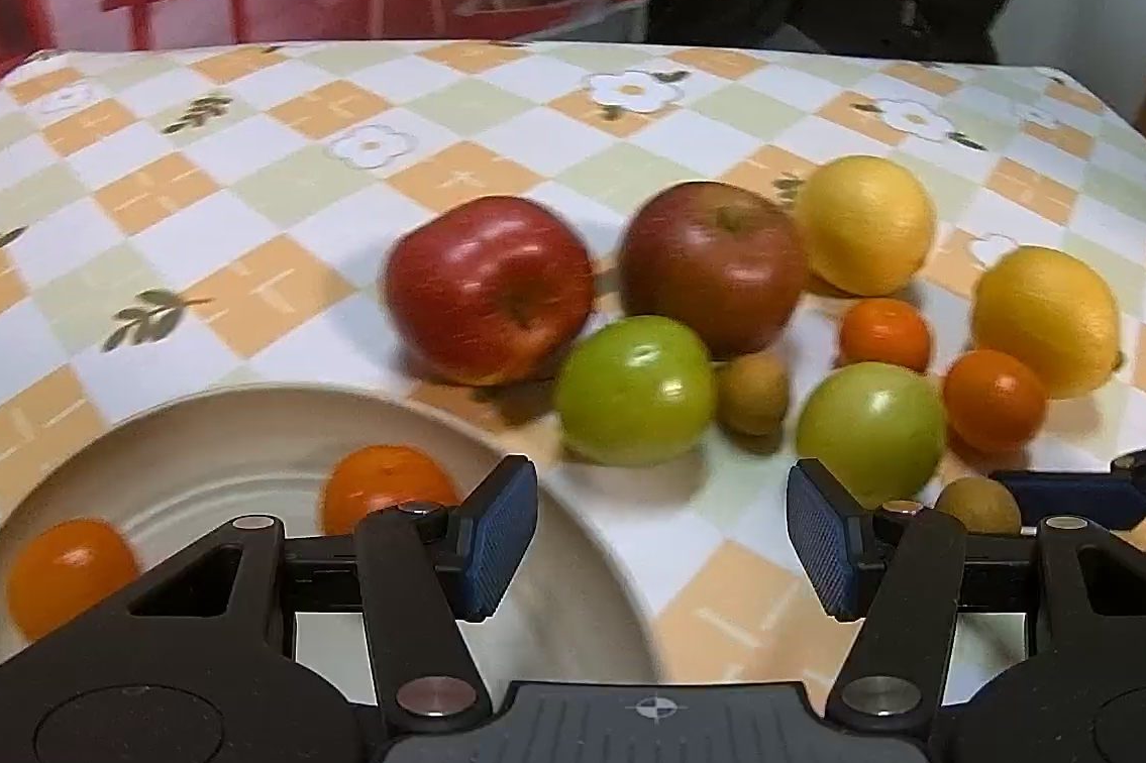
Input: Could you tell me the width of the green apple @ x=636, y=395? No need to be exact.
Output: The green apple @ x=636, y=395: about 2 inches.
